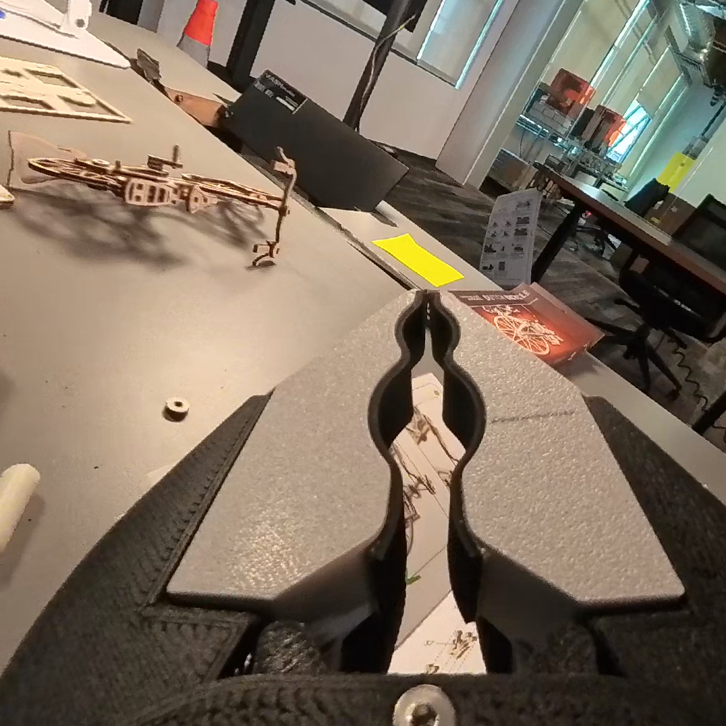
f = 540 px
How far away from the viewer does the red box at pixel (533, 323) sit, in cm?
46.8 centimetres
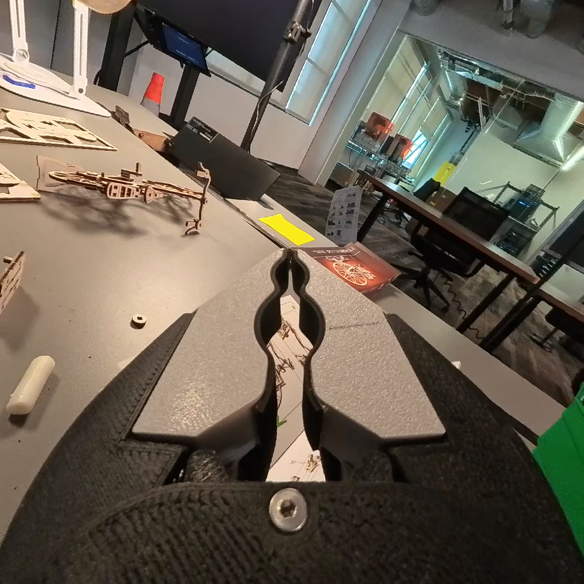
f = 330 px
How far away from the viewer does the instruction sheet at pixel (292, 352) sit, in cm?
24.4 centimetres
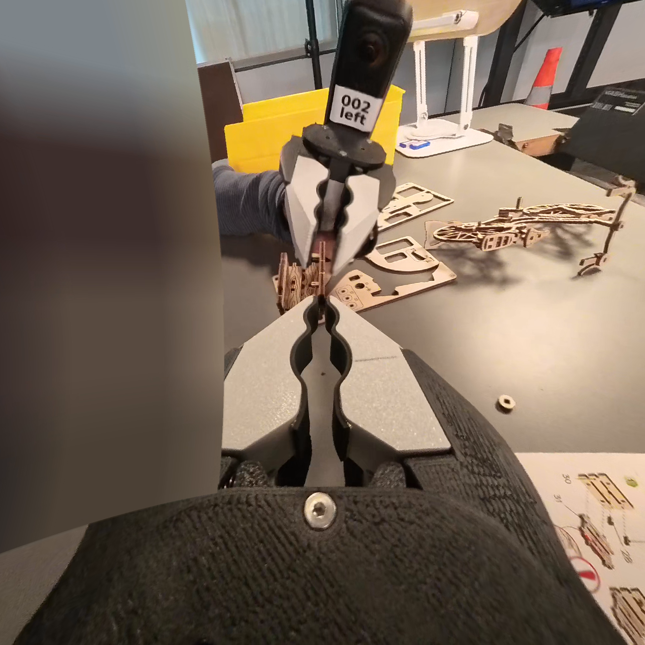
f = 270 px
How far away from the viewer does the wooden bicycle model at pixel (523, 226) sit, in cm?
24.5 centimetres
